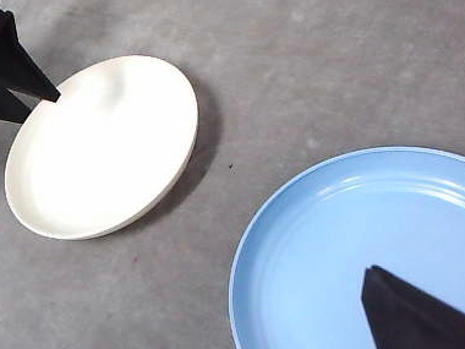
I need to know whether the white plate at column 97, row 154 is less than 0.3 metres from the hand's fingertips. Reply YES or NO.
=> NO
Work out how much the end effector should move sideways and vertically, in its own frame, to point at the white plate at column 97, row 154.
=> left 0.060 metres / down 0.120 metres
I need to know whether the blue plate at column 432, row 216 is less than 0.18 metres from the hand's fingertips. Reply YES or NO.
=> NO
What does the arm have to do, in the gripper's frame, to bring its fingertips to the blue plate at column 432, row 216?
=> right 0.176 metres / down 0.097 metres / forward 0.217 metres
